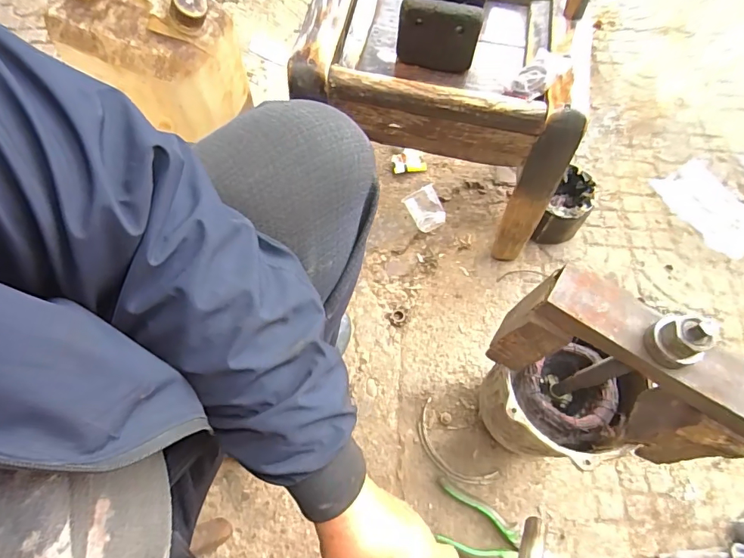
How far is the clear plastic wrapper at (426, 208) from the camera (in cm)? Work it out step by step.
Edge pixels: (416, 190), (437, 228)
Physical size ≈ 8.2 cm
Size in pixels = √((437 - 416)² + (228 - 190)²) = 43 px
Focal length ≈ 450 px
Distance from the camera = focal length × physical size / size in pixels = 450 × 8.2 / 43 = 85.8 cm
